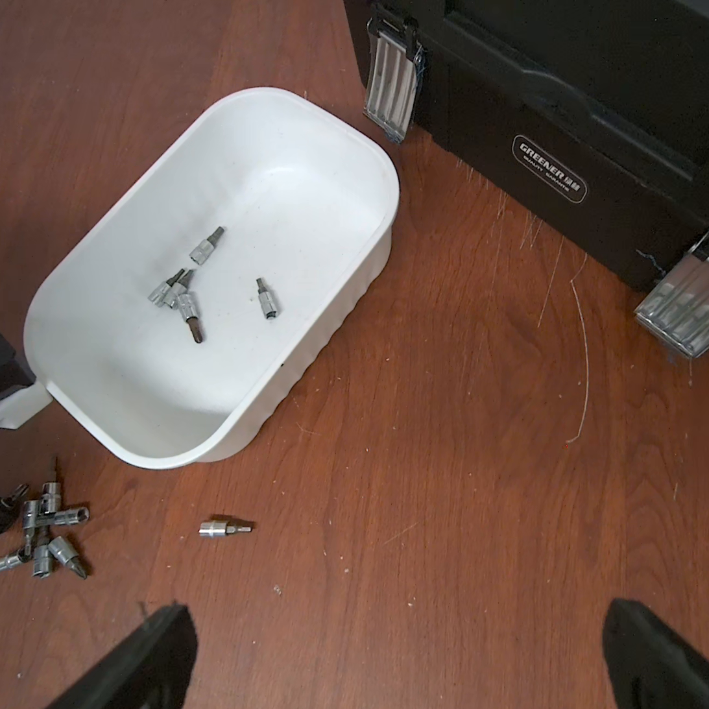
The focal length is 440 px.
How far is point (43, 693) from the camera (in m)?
0.274
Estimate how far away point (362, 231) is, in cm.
34.7
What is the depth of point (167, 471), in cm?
30.6
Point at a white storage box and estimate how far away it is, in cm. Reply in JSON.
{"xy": [269, 168], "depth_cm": 36.8}
